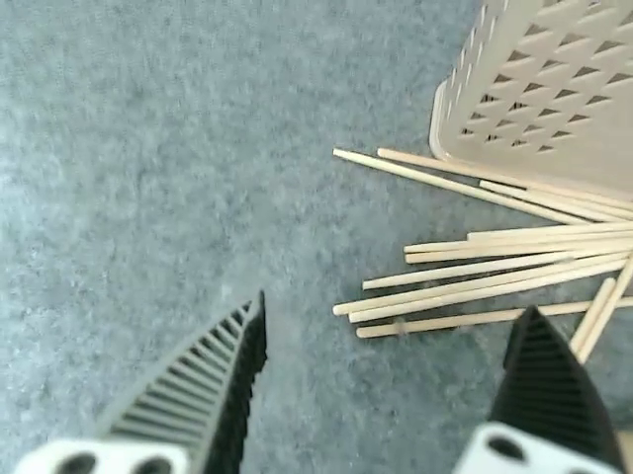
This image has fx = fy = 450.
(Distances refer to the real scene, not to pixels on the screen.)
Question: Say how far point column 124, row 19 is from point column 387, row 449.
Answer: roughly 30.1 cm

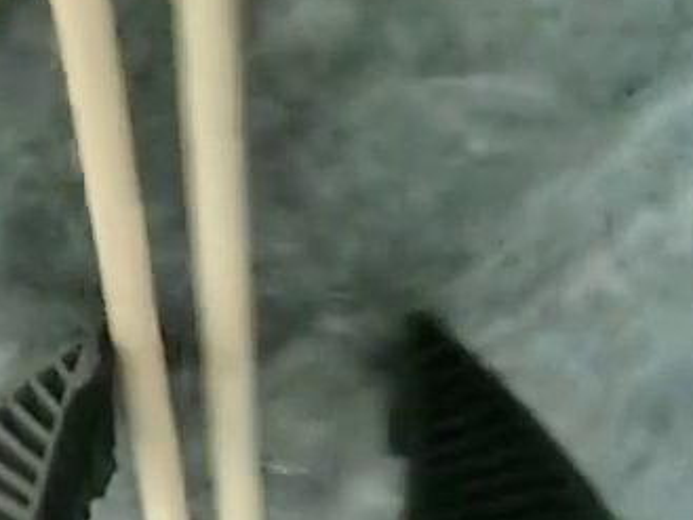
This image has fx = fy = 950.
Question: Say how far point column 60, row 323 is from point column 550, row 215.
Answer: roughly 5.9 cm

